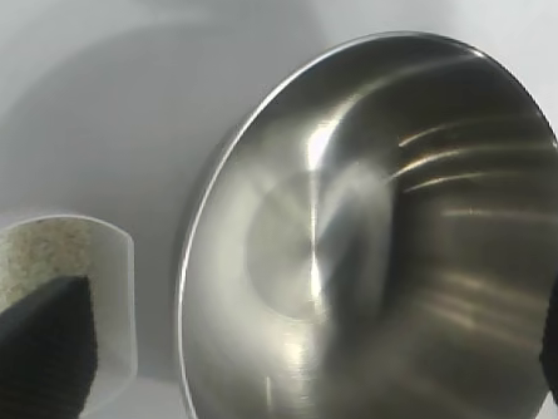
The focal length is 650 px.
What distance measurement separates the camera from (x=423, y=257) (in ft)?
1.171

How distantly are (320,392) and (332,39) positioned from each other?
19.0 centimetres

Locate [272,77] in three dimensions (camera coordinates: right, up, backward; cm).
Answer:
(-0.3, 7.1, -34.4)

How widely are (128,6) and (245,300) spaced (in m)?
0.157

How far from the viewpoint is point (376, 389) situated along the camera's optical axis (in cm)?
33.8

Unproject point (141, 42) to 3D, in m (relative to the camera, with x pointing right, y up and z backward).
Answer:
(-0.066, 0.080, -0.311)

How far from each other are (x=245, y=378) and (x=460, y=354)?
109 mm

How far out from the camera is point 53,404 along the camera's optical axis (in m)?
0.112

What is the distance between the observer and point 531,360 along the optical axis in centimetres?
30.5

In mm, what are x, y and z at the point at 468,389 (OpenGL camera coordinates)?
(93, -88, -320)

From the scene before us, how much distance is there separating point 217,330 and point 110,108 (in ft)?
0.399

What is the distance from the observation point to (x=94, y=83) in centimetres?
30.3

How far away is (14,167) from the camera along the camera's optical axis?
291mm

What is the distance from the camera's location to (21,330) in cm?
10.2

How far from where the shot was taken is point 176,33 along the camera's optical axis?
0.318m

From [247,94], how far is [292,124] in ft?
0.093

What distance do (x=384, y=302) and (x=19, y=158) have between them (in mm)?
200

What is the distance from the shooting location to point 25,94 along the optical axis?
0.290m
